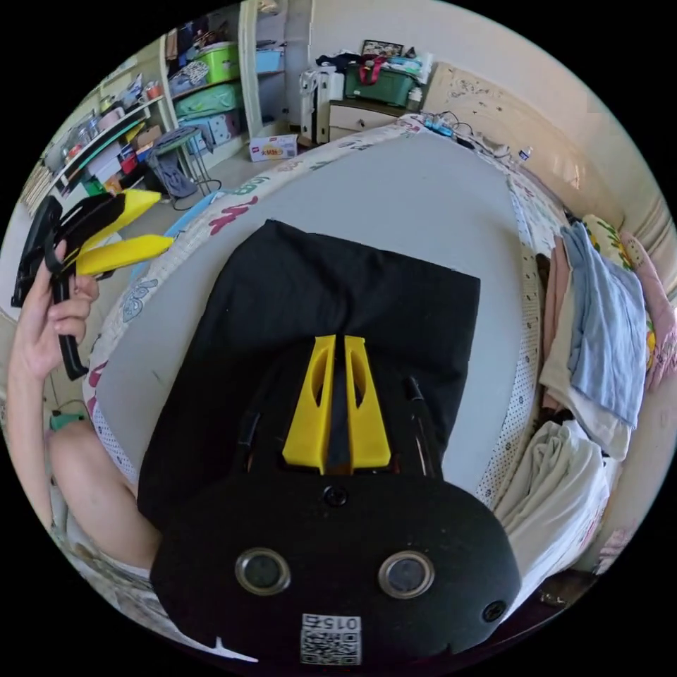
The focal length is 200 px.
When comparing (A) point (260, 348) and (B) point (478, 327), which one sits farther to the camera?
(B) point (478, 327)

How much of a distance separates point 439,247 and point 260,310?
457 mm

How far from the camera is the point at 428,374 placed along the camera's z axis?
0.960 feet

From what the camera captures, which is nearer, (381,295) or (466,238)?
(381,295)

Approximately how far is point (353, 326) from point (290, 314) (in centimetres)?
10.1

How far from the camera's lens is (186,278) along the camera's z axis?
35.7 centimetres

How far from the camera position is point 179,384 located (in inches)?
10.12

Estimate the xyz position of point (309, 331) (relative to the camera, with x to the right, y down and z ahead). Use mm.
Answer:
(-47, -20, 300)

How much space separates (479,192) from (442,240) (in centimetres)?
59.0

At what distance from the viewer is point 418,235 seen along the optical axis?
45.3cm

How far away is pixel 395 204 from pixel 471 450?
651mm

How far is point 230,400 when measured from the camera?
256mm

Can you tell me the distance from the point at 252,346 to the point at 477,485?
19.09 inches

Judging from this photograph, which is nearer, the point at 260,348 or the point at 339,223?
the point at 260,348

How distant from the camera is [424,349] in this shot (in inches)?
11.83

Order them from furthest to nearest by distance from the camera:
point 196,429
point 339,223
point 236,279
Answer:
1. point 339,223
2. point 236,279
3. point 196,429

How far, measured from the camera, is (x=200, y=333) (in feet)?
0.928

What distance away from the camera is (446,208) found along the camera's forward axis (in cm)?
52.0

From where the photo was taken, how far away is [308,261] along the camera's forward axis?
342 millimetres

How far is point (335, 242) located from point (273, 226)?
140 mm

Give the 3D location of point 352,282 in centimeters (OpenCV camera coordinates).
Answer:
(2.1, -10.6, 33.1)

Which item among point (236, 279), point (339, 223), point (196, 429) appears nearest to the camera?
point (196, 429)

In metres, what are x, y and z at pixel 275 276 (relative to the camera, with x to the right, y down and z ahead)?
(-0.114, -0.119, 0.325)
